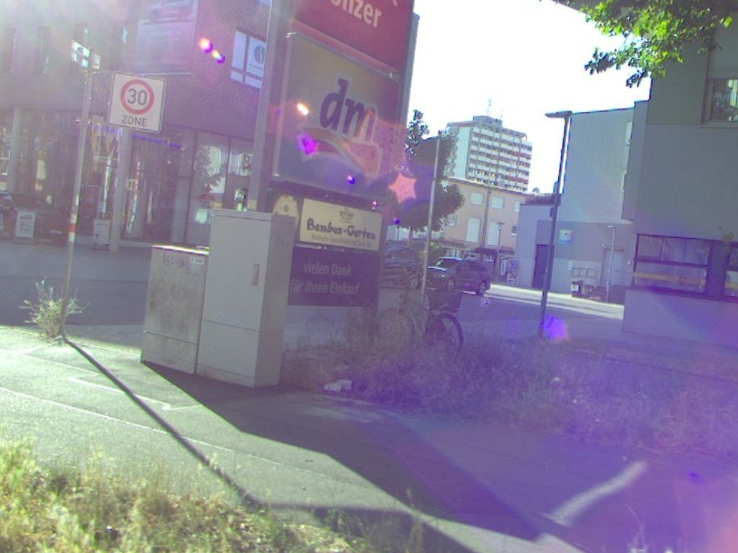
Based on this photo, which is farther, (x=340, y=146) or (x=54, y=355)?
(x=340, y=146)

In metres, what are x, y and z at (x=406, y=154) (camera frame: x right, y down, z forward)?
(1.70, -5.13, 34.58)

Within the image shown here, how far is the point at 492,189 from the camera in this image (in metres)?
74.5

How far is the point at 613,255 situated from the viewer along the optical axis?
4936 cm

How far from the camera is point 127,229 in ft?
115

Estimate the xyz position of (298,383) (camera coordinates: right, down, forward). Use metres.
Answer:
(-0.65, 0.98, 7.62)

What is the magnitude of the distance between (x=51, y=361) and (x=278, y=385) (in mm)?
2201

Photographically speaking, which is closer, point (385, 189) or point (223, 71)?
point (385, 189)

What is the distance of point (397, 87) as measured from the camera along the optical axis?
960 cm

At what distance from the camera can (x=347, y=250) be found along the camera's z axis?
9196mm

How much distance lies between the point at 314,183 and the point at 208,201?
96.1ft

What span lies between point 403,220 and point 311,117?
26899 mm

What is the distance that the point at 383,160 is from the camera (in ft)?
31.3

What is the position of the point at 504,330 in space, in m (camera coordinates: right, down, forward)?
(3.10, 1.17, 17.77)

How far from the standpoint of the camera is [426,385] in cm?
727

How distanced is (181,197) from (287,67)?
29.3m

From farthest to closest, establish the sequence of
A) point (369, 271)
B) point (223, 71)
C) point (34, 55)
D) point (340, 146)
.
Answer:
point (34, 55) → point (223, 71) → point (369, 271) → point (340, 146)

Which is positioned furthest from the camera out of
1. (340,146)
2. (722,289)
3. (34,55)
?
(34,55)

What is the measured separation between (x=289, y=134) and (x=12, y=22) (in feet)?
109

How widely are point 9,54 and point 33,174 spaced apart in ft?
17.2

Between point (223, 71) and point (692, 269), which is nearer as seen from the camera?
point (692, 269)

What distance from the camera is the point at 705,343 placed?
61.0 feet

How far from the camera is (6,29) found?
36659 millimetres
